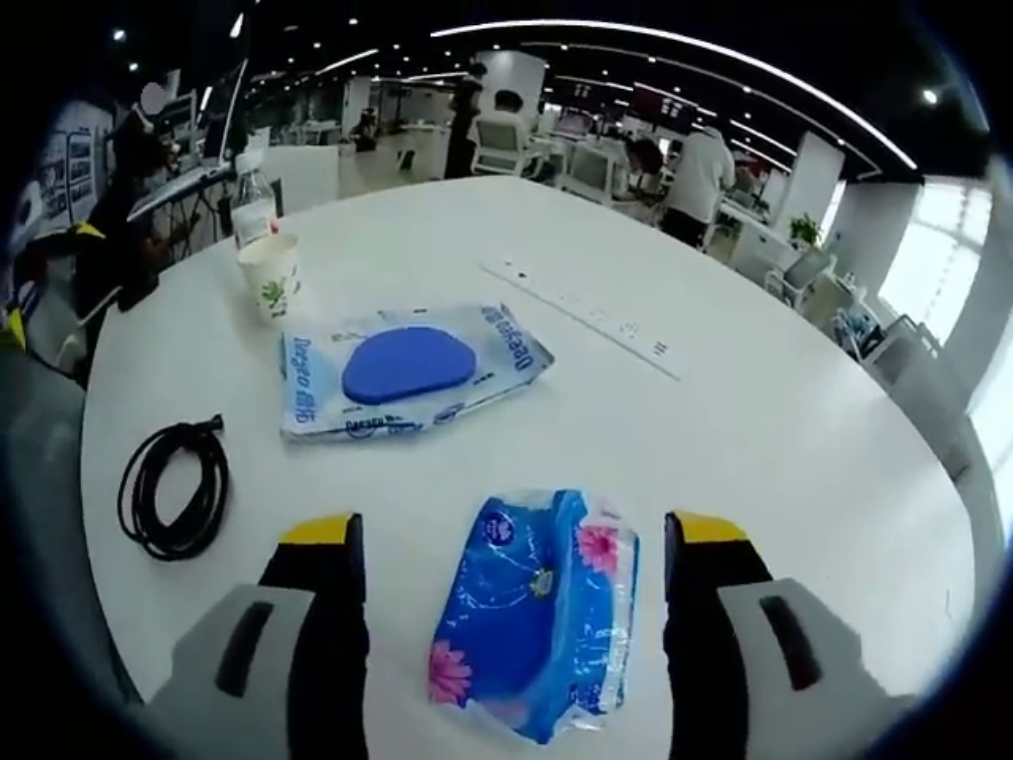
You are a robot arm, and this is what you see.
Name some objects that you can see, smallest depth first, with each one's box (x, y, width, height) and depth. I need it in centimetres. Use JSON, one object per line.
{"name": "blue tissue pack", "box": [429, 489, 210, 255], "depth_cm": 12.7}
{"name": "paper cup", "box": [237, 234, 65, 89], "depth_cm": 23.7}
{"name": "white wet wipes pack", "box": [282, 304, 272, 136], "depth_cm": 28.2}
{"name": "white power strip", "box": [480, 260, 204, 120], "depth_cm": 37.0}
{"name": "office chair", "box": [560, 144, 56, 63], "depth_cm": 200.9}
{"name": "office chair", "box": [472, 117, 69, 59], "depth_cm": 236.2}
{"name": "computer monitor", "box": [556, 111, 36, 25], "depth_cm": 273.3}

